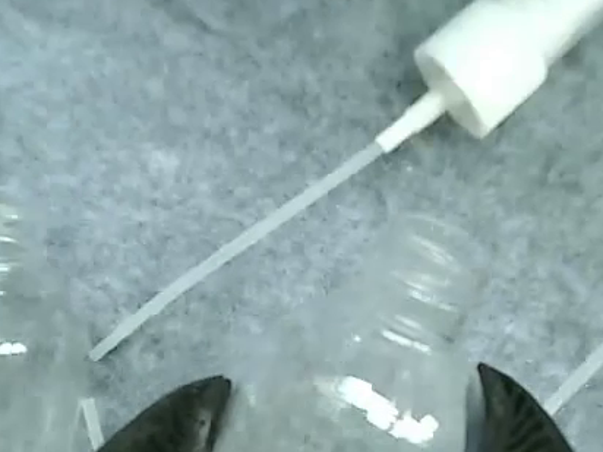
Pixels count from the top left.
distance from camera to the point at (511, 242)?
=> 158mm
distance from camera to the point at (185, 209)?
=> 159mm
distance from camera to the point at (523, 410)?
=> 109mm
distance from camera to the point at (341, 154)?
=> 155mm
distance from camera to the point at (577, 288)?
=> 160mm
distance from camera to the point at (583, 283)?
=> 160mm
